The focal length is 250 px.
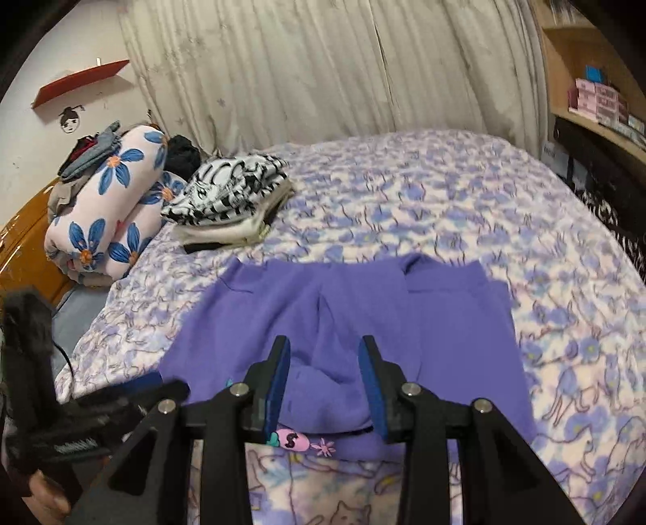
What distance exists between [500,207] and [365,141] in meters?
0.756

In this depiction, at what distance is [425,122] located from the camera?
105.0 cm

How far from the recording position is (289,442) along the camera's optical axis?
21.6cm

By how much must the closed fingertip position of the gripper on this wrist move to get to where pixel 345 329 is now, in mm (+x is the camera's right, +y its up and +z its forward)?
(26, -30, 183)

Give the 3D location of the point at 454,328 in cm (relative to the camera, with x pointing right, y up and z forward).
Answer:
(16.2, -6.3, 27.3)

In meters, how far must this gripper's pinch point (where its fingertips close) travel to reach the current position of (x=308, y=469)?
0.181

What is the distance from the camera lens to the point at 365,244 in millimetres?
475

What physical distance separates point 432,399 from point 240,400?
2.52 inches

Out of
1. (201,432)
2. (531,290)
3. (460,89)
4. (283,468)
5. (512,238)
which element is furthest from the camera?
(460,89)

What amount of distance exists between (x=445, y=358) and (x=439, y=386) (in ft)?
0.119

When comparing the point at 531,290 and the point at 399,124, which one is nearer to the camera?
the point at 531,290

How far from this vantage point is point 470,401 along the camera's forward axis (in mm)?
206

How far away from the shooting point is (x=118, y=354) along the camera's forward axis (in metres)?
0.374

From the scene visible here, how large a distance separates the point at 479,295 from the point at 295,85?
4.433 ft

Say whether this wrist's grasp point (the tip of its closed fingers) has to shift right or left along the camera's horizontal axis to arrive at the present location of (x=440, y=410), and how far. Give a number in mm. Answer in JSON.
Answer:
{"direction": "right", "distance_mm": 36}

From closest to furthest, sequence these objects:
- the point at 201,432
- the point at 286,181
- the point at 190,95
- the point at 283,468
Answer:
1. the point at 201,432
2. the point at 283,468
3. the point at 286,181
4. the point at 190,95

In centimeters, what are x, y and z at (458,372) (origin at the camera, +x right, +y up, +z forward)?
(15.2, -10.7, 23.5)

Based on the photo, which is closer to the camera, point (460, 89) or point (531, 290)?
point (531, 290)

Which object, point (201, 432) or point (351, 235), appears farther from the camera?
point (351, 235)

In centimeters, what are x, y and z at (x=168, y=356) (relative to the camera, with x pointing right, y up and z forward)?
(-24.6, -12.5, 32.1)

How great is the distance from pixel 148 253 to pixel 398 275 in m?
0.796

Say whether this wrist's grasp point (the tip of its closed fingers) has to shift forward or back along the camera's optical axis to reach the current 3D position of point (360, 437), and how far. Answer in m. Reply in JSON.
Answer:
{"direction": "forward", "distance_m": 0.080}

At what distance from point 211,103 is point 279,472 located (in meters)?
1.609

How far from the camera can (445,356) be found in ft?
0.831

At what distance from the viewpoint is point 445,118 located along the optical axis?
100.5cm

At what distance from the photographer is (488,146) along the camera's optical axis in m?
0.743

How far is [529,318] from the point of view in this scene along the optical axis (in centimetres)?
26.9
